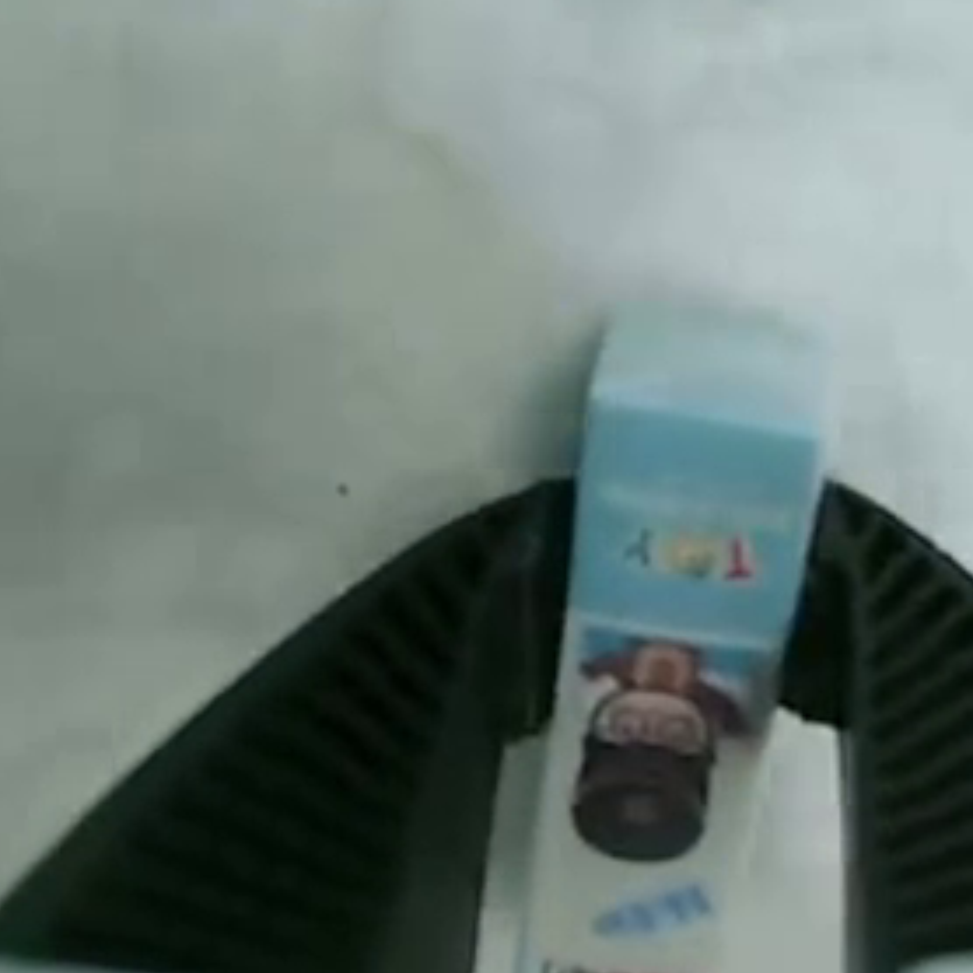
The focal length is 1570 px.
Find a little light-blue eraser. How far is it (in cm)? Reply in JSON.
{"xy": [680, 425], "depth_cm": 12.0}
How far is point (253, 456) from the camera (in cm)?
14.3
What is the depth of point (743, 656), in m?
0.126
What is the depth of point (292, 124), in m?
0.133
